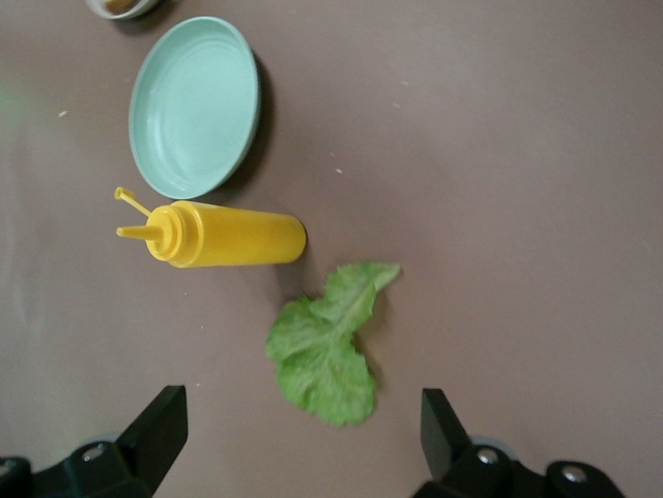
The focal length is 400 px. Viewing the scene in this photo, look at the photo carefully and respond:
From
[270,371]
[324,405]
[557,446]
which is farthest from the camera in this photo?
[270,371]

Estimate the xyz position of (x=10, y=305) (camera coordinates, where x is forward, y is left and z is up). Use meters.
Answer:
(0.681, 0.555, -0.094)

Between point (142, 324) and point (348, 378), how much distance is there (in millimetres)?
302

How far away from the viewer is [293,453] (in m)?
0.397

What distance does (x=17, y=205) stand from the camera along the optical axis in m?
0.674

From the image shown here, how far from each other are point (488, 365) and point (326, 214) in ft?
0.627

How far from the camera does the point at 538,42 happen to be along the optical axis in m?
0.295

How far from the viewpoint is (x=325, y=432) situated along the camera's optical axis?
38.0 centimetres

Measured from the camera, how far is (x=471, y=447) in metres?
0.109

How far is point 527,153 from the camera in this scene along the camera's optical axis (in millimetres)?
298

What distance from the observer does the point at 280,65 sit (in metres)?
0.410

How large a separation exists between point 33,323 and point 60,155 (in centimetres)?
27.5

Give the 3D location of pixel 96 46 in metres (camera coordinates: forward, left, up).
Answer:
(0.568, 0.340, 0.292)

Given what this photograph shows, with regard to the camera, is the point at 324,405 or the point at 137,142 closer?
the point at 324,405

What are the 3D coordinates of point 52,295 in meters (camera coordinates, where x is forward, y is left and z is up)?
(0.618, 0.439, -0.069)

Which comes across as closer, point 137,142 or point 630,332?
point 630,332

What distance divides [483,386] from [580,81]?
0.772 feet

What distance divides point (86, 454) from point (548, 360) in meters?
0.290

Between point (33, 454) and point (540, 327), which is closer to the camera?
point (540, 327)

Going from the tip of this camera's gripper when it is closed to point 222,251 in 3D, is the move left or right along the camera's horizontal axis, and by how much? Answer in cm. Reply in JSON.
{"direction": "left", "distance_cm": 7.1}

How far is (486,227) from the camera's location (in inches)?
12.27

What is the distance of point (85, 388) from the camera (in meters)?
0.573

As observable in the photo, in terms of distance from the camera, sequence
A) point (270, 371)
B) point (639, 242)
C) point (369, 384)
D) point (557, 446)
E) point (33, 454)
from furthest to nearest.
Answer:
point (33, 454) > point (270, 371) > point (369, 384) > point (557, 446) > point (639, 242)

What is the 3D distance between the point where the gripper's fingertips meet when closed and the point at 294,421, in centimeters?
25.9

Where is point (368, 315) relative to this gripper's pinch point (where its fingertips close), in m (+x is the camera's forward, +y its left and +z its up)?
(0.183, -0.040, 0.003)

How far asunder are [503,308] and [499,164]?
0.110 meters

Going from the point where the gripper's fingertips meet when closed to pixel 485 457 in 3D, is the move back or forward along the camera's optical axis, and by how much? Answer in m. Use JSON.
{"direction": "back", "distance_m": 0.062}
